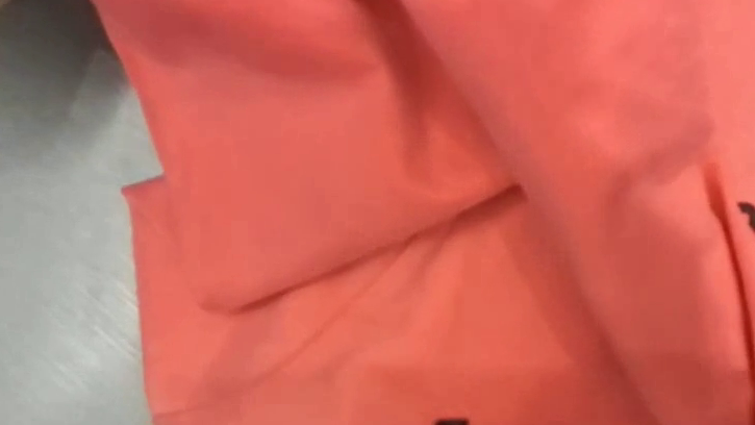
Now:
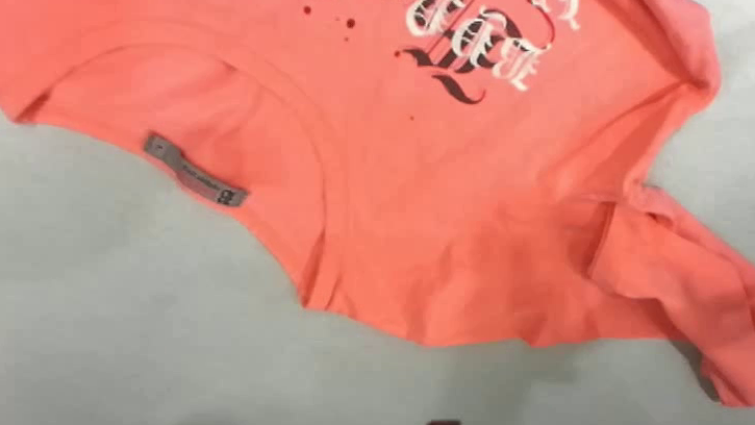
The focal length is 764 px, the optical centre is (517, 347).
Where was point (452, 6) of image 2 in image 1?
out of view
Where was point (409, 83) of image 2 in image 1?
out of view
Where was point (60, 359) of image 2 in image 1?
out of view
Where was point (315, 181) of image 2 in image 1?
out of view
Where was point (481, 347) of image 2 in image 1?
out of view
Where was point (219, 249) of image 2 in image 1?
out of view
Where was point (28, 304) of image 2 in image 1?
out of view
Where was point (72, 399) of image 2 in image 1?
out of view
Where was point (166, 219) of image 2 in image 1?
out of view
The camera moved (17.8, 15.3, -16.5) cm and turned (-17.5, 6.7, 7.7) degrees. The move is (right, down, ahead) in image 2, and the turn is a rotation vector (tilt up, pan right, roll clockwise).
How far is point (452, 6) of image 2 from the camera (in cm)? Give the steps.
Match in image 1: out of view, so can't triangulate
Depth by eye ~ 40.8 cm
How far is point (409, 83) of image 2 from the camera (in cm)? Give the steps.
Match in image 1: out of view, so can't triangulate
Depth by eye ~ 43.1 cm
